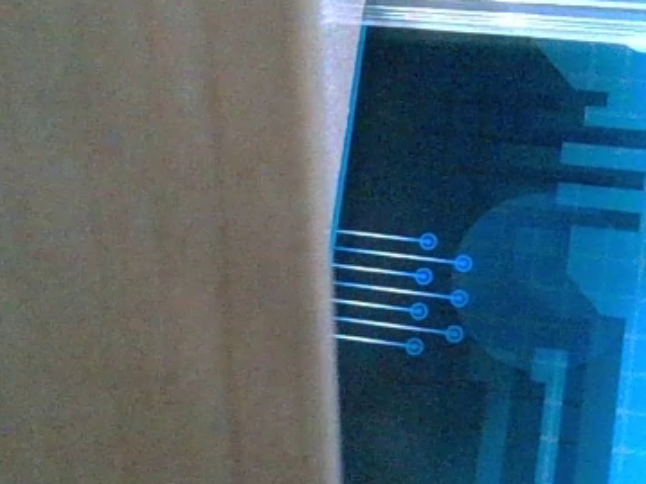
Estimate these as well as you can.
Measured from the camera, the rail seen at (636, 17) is 71.4 cm away.
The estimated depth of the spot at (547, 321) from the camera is 69.5 cm.
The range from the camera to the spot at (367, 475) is 70.2 cm.
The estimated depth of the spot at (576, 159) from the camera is 72.0 cm.
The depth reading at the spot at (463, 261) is 72.5 cm.
